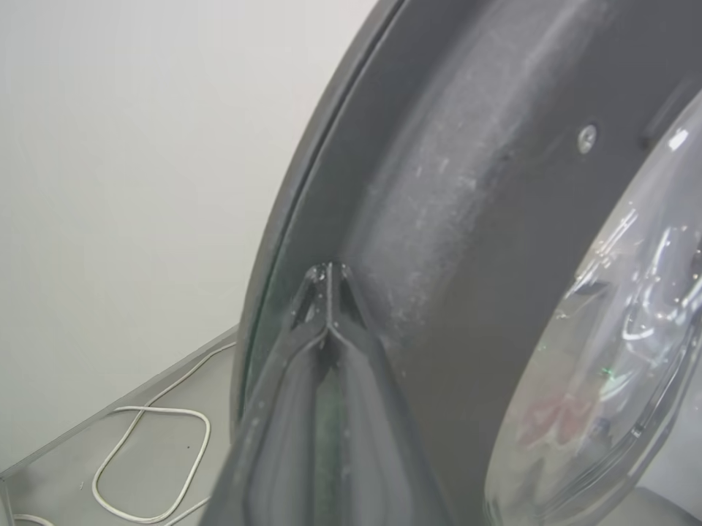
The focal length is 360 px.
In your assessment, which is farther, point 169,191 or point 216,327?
point 216,327

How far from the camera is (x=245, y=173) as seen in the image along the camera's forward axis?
0.749 m

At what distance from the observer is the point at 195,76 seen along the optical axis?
2.106 feet

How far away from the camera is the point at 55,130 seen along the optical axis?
0.556m

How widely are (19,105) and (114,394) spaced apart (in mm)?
605

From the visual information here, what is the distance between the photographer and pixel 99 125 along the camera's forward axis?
59.4 centimetres

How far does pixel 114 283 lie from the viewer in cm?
70.3

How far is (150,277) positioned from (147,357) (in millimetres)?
200

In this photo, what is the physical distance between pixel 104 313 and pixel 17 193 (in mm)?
274

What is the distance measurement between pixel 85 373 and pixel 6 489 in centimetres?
25.3

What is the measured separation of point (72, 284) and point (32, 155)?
241mm

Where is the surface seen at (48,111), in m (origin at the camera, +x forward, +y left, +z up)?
(0.541, 0.492, 0.247)

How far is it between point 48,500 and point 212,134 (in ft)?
2.614

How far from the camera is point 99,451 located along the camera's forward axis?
0.764 metres

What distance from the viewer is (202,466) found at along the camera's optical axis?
70.7cm

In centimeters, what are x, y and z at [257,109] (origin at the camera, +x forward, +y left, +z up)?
(71.5, 19.3, 31.4)

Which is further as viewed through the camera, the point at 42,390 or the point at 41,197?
the point at 42,390

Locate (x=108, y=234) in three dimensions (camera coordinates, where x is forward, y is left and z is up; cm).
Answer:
(66.4, 46.6, 5.5)

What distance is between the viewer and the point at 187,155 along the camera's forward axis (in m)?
0.698

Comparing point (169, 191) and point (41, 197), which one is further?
point (169, 191)

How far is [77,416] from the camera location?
2.445ft
